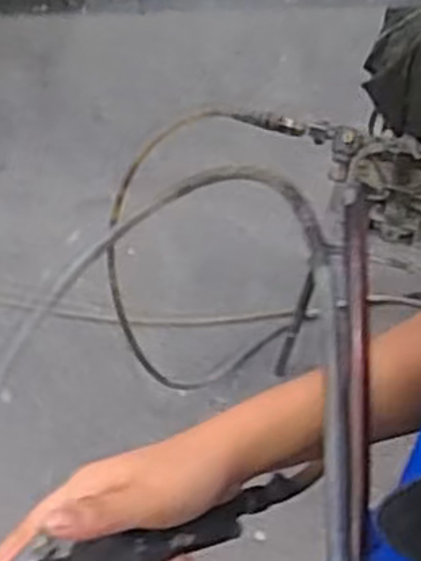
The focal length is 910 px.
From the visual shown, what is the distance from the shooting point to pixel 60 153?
77.78 inches

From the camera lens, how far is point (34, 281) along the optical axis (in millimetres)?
1760

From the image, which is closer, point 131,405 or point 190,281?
point 131,405

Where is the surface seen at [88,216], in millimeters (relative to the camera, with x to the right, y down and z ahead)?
(-252, -133, 1881)

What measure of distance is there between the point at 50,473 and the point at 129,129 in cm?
82.1

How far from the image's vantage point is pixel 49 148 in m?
1.982

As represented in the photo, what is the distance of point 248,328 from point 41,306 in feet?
1.293

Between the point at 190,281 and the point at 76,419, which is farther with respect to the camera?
the point at 190,281

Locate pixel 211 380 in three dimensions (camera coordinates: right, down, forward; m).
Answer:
(0.003, 0.177, 1.627)

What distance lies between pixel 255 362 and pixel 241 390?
0.193 ft

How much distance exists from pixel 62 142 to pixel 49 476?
0.768m

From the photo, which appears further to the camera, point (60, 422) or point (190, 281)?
point (190, 281)

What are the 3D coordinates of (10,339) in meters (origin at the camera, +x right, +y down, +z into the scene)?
(-0.377, 0.110, 1.721)

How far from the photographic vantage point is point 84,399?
1651 mm

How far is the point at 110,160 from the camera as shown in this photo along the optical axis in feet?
6.475

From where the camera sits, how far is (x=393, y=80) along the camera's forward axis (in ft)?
3.678

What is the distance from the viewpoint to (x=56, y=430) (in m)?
1.619

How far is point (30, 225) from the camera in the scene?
1866 mm

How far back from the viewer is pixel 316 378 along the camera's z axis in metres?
0.522

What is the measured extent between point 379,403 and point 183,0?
74.59 inches

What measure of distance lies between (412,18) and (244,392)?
0.777 metres
